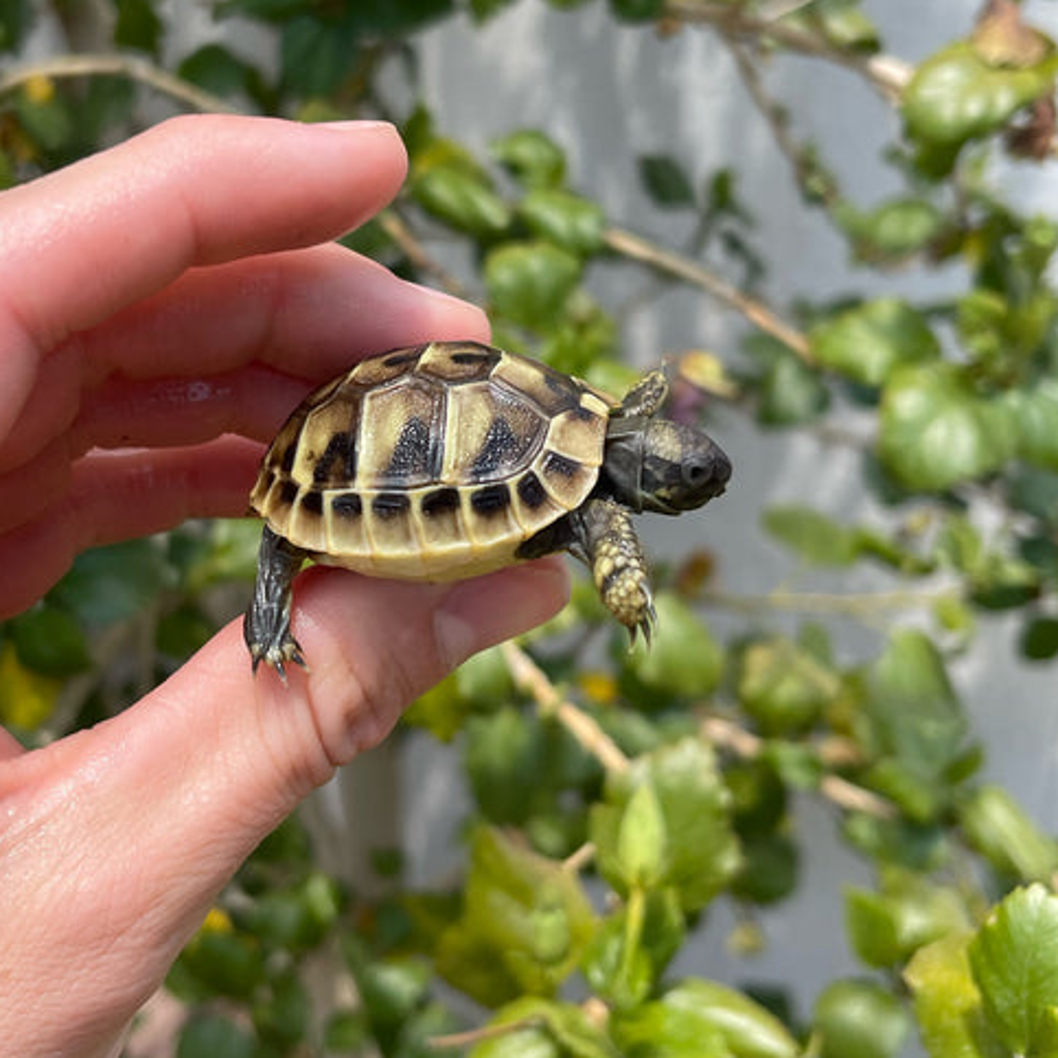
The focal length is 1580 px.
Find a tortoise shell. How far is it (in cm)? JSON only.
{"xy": [430, 461], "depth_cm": 20.0}
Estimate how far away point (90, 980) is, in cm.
18.1
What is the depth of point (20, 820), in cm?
18.2
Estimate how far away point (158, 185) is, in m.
0.196
